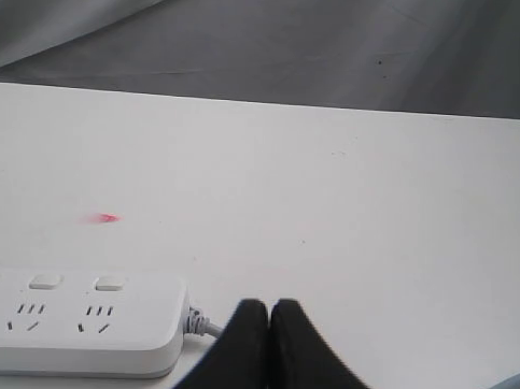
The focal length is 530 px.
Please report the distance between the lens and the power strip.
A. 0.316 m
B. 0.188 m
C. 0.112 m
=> A.
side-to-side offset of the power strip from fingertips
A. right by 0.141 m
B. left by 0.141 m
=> B.
